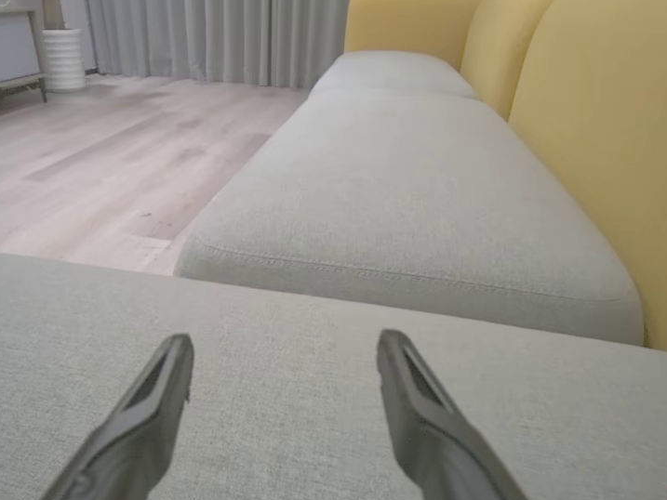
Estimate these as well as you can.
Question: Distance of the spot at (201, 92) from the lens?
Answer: Somewhere near 315.7 cm.

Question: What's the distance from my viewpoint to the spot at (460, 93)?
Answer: The spot at (460, 93) sits about 149.8 cm away.

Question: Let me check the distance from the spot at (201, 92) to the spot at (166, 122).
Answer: Best guess: 85.3 cm.

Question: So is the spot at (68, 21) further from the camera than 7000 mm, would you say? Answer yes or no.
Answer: No

